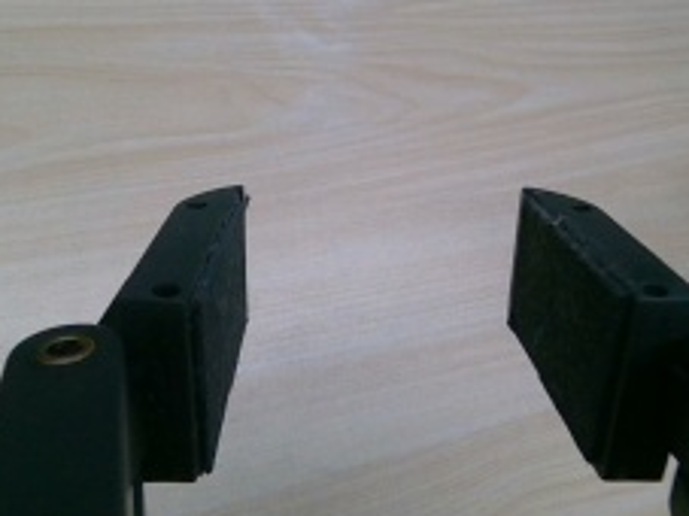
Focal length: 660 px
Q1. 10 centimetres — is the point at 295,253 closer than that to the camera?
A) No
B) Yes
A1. A

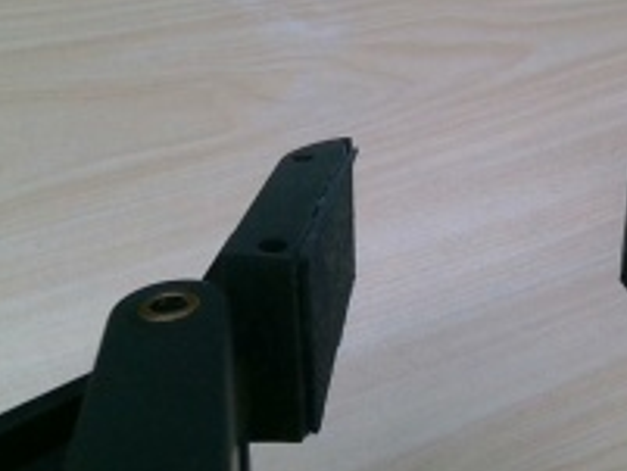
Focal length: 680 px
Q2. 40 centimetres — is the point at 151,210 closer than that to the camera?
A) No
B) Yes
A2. B

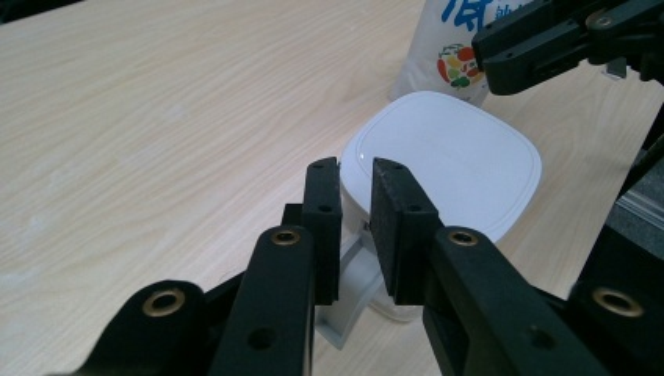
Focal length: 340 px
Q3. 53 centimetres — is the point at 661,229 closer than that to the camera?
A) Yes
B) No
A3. B

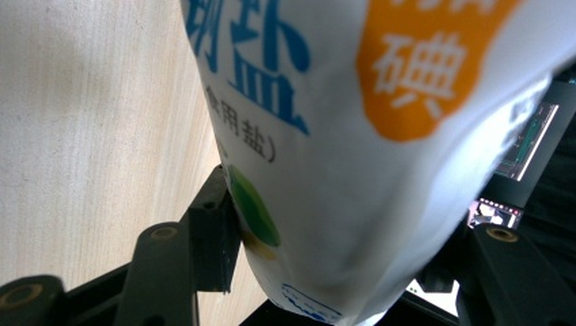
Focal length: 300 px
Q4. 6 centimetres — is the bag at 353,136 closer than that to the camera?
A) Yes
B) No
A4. A

